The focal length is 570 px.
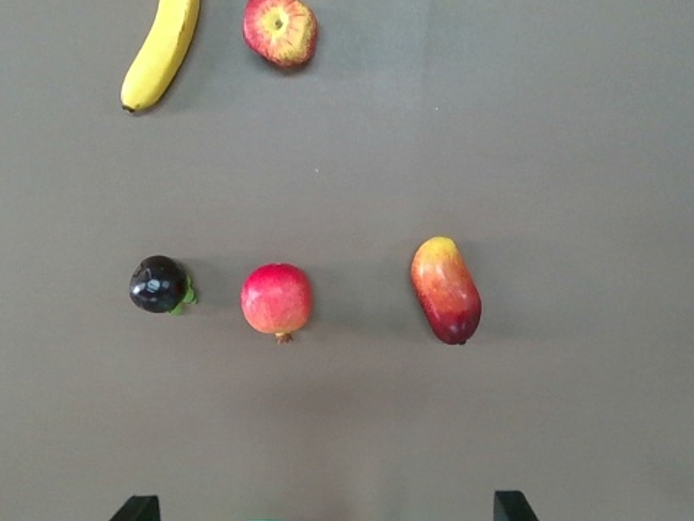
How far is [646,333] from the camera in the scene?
2.140ft

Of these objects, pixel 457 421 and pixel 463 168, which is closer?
pixel 463 168

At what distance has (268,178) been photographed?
24.90 inches

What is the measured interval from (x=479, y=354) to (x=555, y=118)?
279mm

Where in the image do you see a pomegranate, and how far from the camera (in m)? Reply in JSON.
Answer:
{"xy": [277, 300], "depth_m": 0.595}

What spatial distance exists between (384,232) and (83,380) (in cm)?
40.6

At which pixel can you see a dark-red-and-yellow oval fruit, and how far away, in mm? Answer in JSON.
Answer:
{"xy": [445, 291], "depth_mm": 597}

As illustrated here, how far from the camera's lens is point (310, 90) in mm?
614

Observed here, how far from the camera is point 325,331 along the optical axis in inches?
26.12

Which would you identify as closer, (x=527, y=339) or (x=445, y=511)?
(x=527, y=339)

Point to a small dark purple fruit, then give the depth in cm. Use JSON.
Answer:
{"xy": [160, 285], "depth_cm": 60.8}

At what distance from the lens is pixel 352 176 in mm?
629

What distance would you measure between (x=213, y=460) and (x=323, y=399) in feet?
0.54

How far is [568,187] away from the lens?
2.045 ft

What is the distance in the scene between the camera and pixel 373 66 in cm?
60.7

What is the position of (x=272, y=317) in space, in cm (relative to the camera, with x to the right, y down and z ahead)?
(-7.8, 6.1, 59.7)

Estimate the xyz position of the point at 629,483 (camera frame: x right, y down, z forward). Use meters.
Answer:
(0.362, 0.286, 0.691)

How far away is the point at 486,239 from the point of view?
63.7 cm

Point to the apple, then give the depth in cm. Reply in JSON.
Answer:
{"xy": [282, 28], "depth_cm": 54.7}

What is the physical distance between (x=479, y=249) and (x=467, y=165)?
96 mm

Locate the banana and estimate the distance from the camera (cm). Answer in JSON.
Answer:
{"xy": [166, 18], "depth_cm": 57.2}

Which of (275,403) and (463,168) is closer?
(463,168)
